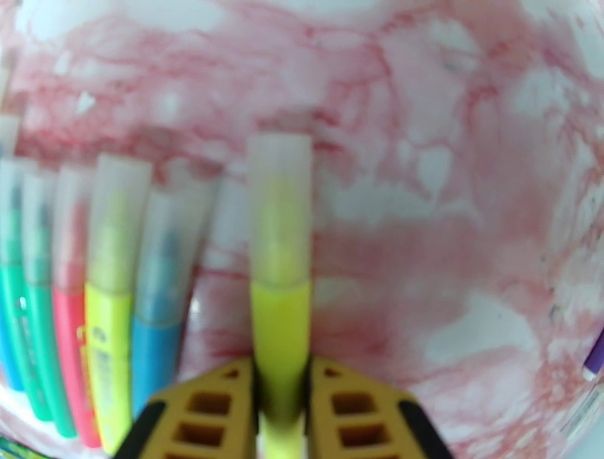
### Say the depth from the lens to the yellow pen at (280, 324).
about 76 millimeters

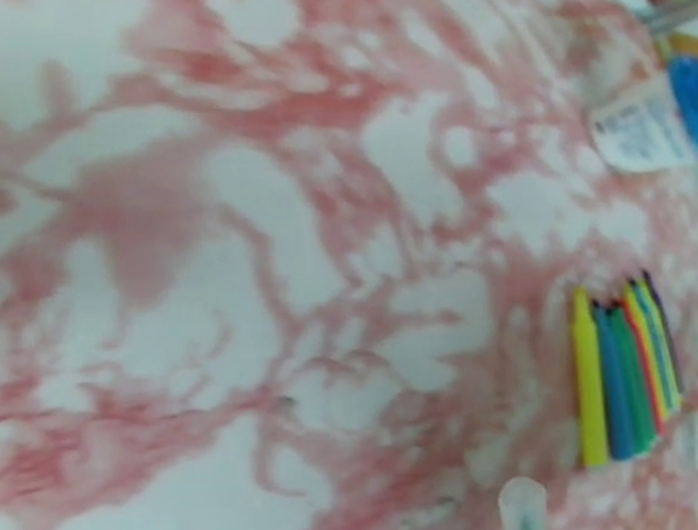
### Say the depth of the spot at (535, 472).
about 330 millimeters

